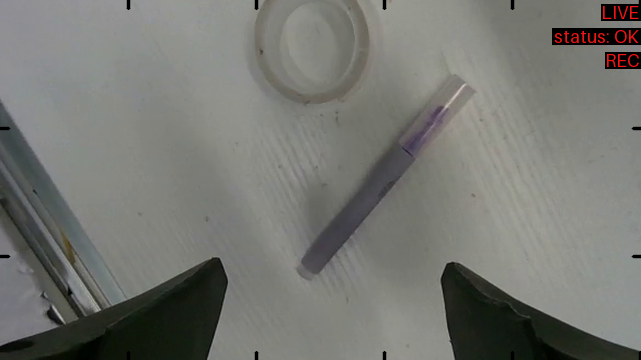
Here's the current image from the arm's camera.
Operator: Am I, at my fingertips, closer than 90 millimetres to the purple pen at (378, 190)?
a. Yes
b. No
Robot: a
